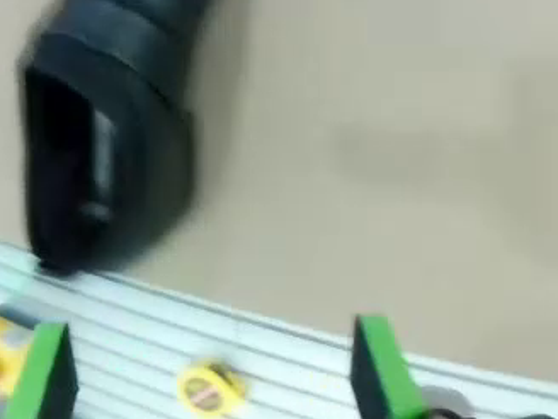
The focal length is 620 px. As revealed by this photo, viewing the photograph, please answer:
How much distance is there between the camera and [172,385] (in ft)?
2.00

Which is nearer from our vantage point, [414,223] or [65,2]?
[65,2]

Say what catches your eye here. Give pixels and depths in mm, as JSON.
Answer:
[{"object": "shoe", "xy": [128, 34], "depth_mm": 246}]

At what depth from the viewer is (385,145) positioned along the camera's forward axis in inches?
11.98

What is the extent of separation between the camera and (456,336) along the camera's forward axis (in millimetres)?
330

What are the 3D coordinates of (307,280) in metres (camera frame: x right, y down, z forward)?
(0.016, 0.040, 0.348)

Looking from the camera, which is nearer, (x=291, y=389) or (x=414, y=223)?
(x=414, y=223)

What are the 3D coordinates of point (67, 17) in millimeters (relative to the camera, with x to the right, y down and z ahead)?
(-91, -83, 246)

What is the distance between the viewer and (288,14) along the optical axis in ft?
0.96

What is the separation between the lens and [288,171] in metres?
0.33

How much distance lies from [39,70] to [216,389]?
0.39 m

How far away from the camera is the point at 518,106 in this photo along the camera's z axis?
10.85 inches

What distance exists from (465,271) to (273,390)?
0.30 m

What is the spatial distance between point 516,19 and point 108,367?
0.54 meters

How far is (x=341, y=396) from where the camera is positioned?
1.784 feet

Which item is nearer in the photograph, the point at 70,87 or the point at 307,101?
the point at 70,87

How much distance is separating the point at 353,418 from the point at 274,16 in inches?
15.36

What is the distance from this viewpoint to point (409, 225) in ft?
1.04
